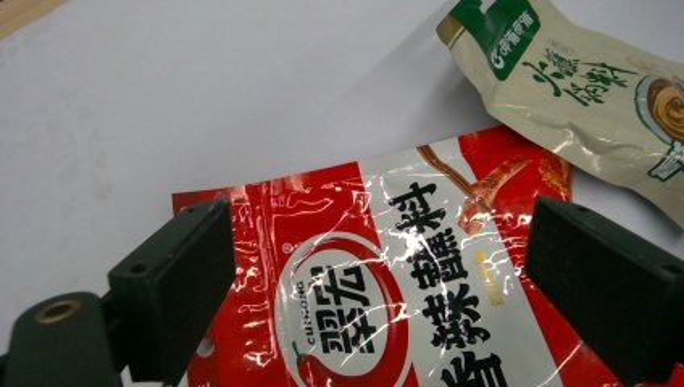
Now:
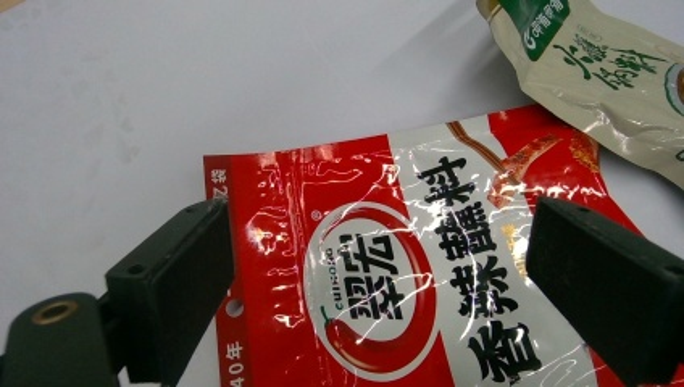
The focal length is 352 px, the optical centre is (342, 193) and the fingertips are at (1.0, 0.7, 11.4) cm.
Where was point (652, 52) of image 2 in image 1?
[624, 64]
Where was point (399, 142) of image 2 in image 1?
[370, 169]
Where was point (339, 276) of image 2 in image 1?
[310, 310]
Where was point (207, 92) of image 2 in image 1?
[178, 125]
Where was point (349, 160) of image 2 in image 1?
[319, 189]
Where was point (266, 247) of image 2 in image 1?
[238, 283]
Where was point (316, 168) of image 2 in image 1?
[287, 200]
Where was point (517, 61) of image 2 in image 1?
[483, 84]
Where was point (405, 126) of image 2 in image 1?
[376, 152]
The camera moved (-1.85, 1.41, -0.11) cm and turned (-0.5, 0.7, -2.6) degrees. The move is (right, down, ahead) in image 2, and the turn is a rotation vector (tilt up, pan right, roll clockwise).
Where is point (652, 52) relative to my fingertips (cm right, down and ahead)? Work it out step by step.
Match in image 1: (624, 64)
Lens distortion: small
Corrected for the turn = (624, 64) rotated by (0.5, -0.7, 2.6) degrees = (623, 75)
Disparity in x = 623 − 652 = -29 px
Pixels from centre = 623 − 342 = 281 px
Depth = (focal length × move right − pixels from centre × move ahead) ÷ disparity = (352 × (-1.85) − 281 × (-0.11)) ÷ (-29) = (-651.2 − (-30.91)) ÷ (-29) = -620.29 ÷ (-29) = 21.4 cm
Right of the camera ≈ 19.1 cm
Down from the camera ≈ -8.7 cm
Offset = (right, down, depth) − fingertips = (19.1, -8.7, 21.4) − (1.0, 0.7, 11.4) = (18.1, -9.4, 10.0) cm
Between the fingers? no
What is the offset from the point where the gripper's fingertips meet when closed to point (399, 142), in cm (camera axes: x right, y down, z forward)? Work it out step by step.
Match in image 1: (370, 169)
Lens distortion: small
Corrected for the turn = (370, 169) rotated by (0.5, -0.7, 2.6) degrees = (367, 167)
Disparity in x = 367 − 399 = -32 px
Pixels from centre = 367 − 342 = 25 px
Depth = (focal length × move right − pixels from centre × move ahead) ÷ disparity = (352 × (-1.85) − 25 × (-0.11)) ÷ (-32) = (-651.2 − (-2.75)) ÷ (-32) = -648.45 ÷ (-32) = 20.3 cm
Right of the camera = (x − centre x) × depth ÷ focal length = (399 − 342) × 20.3 ÷ 352 = 3.3 cm
Down from the camera = (y − centre y) × depth ÷ focal length = (142 − 193) × 20.3 ÷ 352 = -2.9 cm
Offset = (right, down, depth) − fingertips = (3.3, -2.9, 20.3) − (1.0, 0.7, 11.4) = (2.3, -3.6, 8.9) cm
Between the fingers? no
